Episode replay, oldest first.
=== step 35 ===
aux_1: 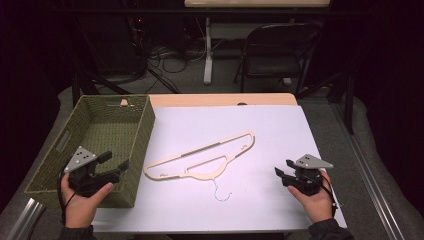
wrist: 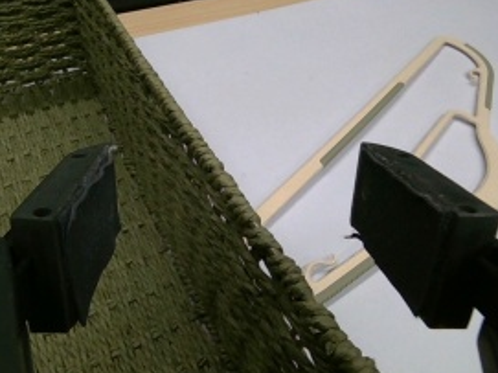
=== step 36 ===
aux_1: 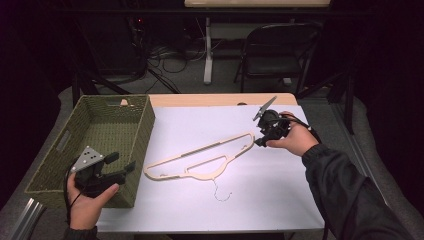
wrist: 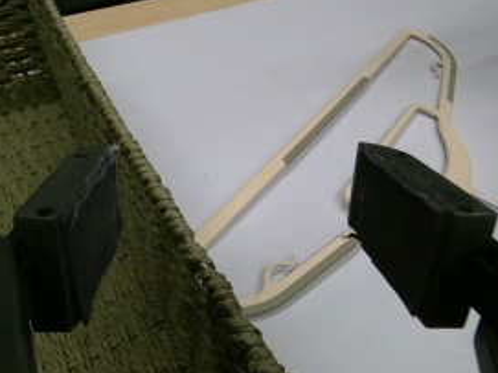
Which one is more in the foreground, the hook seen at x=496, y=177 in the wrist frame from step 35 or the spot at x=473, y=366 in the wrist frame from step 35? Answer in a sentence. Looking at the hook seen at x=496, y=177 in the wrist frame from step 35 and the spot at x=473, y=366 in the wrist frame from step 35, what sits nearer the lens is the spot at x=473, y=366 in the wrist frame from step 35.
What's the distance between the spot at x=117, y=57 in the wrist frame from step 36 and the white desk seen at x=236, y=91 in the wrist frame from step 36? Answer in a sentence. The real-world distance between the spot at x=117, y=57 in the wrist frame from step 36 and the white desk seen at x=236, y=91 in the wrist frame from step 36 is approximately 13.0 cm.
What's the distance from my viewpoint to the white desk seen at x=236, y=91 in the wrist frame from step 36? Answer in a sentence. Relative to the camera, the white desk seen at x=236, y=91 in the wrist frame from step 36 sits at a depth of 37.5 cm.
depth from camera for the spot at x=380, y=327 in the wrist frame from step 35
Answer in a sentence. The spot at x=380, y=327 in the wrist frame from step 35 appears at a camera distance of 24.2 cm.
